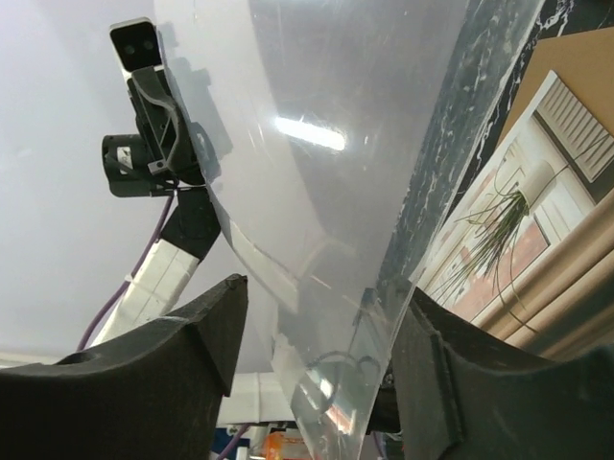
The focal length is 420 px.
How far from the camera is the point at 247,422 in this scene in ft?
1.78

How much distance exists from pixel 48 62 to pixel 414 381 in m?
0.79

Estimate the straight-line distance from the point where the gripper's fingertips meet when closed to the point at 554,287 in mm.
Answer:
326

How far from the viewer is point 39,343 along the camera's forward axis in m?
0.85

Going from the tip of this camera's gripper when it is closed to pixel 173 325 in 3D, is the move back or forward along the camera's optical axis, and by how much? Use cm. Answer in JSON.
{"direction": "back", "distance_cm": 5.2}

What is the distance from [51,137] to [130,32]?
1.346 feet

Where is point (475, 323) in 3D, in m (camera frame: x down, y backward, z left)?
(0.112, -0.485, -0.202)

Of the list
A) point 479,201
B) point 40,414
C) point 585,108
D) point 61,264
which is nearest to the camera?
point 40,414

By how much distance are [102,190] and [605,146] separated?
0.75m

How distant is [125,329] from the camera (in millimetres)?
492

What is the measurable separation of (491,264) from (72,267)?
2.409 ft

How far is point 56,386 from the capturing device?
47mm

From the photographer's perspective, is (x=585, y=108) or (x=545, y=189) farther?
(x=545, y=189)

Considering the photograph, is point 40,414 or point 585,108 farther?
point 585,108

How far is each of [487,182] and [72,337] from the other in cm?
82.3

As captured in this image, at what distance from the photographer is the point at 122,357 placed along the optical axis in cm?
7.5

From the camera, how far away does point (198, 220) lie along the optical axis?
470 millimetres

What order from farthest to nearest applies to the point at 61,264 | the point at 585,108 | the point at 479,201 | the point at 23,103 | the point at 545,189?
the point at 61,264 > the point at 23,103 > the point at 479,201 > the point at 545,189 > the point at 585,108

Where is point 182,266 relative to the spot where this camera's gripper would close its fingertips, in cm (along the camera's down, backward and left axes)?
(2.3, -33.6, 14.4)

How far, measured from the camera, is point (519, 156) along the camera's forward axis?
0.47 meters

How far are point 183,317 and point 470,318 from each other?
18.31 inches

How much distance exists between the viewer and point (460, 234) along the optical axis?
0.56 meters

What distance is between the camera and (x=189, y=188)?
0.46 metres

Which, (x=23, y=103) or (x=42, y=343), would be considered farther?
(x=42, y=343)

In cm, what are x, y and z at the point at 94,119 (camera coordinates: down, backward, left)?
(-18.5, -71.8, 35.4)

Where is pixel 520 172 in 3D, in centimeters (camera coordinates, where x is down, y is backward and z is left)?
(-6.6, -45.9, -24.4)

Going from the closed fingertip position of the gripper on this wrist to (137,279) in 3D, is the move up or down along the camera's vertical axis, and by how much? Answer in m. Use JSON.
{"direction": "down", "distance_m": 0.037}
